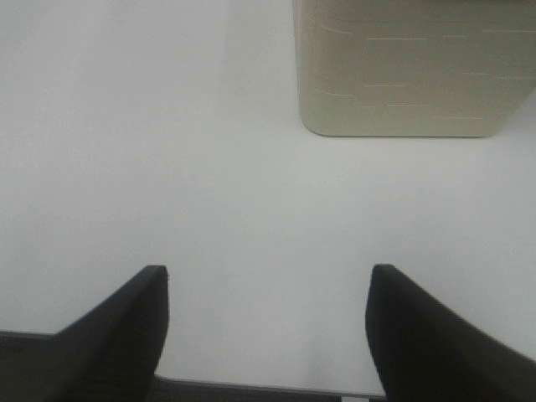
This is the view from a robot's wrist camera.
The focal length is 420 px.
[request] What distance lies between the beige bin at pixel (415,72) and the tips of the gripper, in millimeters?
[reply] 277 millimeters
